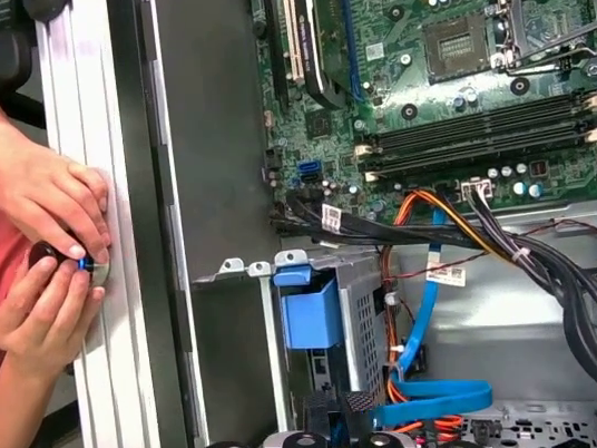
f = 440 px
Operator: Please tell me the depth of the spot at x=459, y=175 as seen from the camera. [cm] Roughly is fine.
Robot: It's about 31 cm away.
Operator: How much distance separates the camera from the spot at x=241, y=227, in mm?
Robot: Around 314 mm.
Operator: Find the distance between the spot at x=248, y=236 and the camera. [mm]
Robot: 325 mm from the camera.
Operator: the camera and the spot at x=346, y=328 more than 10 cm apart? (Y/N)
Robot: Y
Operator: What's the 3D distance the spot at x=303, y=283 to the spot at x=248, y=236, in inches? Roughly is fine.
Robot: Estimated: 5 in.
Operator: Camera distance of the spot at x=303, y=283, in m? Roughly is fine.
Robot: 0.21 m or so.
